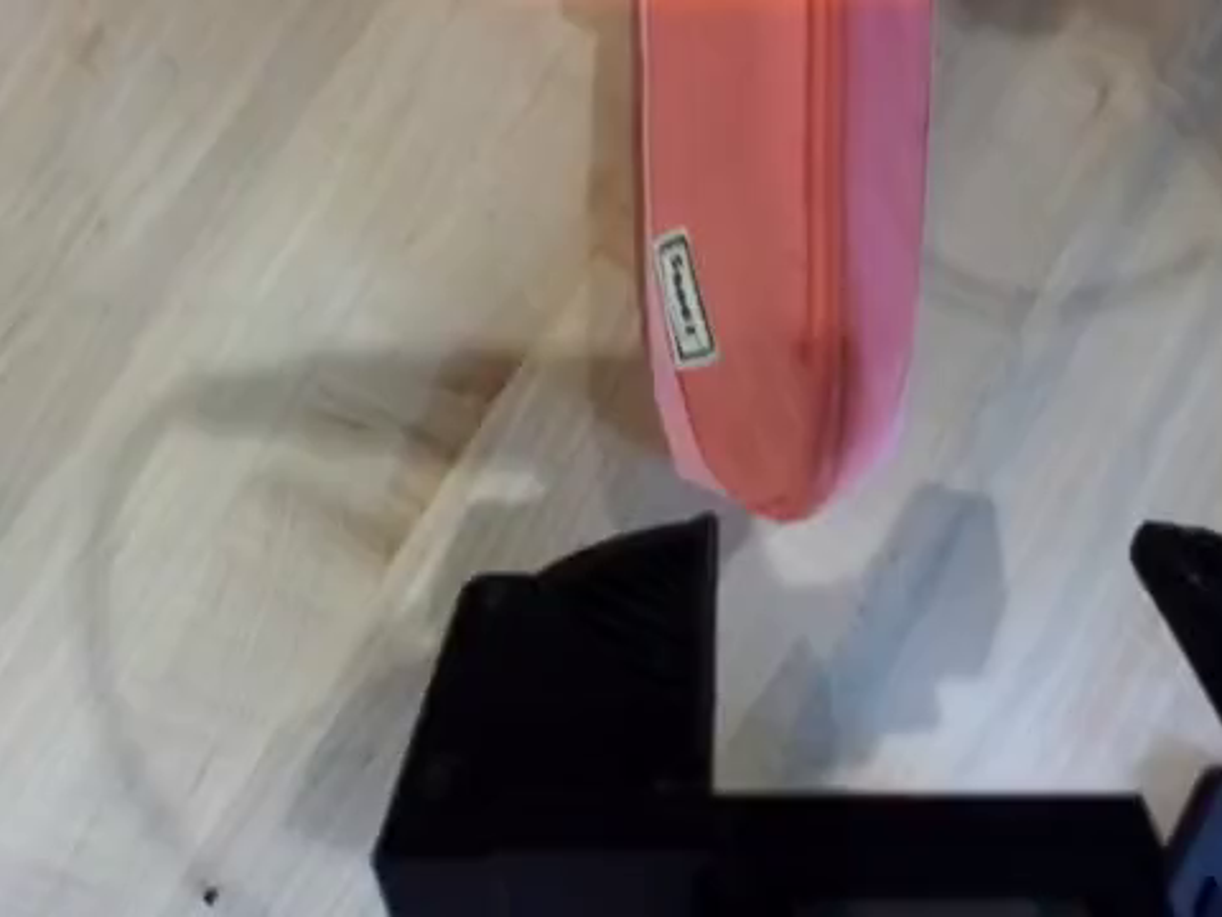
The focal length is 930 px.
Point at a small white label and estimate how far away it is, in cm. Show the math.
Location: (670, 250)
Opposite edges: (667, 234), (698, 365)
Size in pixels = sqrt((698 - 667)^2 + (365 - 234)^2) = 135 px
Real size ≈ 3.8 cm
Depth = focal length * real size / size in pixels = 930 * 3.8 / 135 = 26.2 cm
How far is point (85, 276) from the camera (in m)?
0.26
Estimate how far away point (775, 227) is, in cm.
22.2
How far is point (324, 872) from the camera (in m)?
0.28
